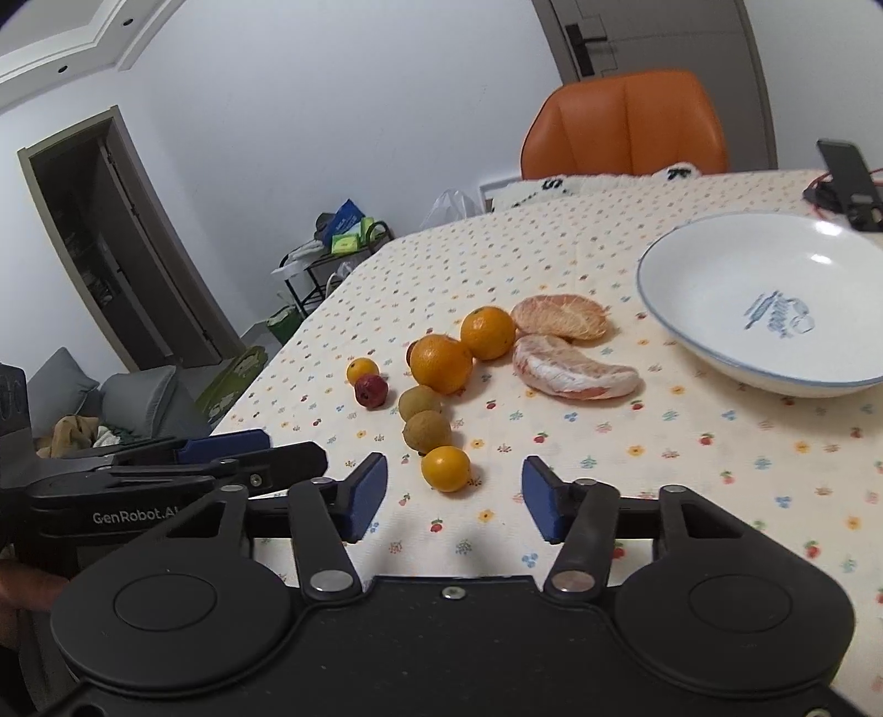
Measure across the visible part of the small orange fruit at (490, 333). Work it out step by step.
Physical size ≈ 3.7 cm
Opposite edges: (472, 312), (506, 352)
Size in the image = sqrt((506 - 472)^2 + (352 - 312)^2) = 52 px
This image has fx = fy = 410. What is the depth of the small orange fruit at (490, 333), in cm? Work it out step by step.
Distance from the camera = focal length * physical size / size in the image = 410 * 3.7 / 52 = 29.2 cm
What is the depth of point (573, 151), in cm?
80.4
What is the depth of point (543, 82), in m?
1.369
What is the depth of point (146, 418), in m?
1.201
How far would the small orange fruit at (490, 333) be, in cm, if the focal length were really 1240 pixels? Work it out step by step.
Distance from the camera = focal length * physical size / size in the image = 1240 * 3.7 / 52 = 88.2 cm
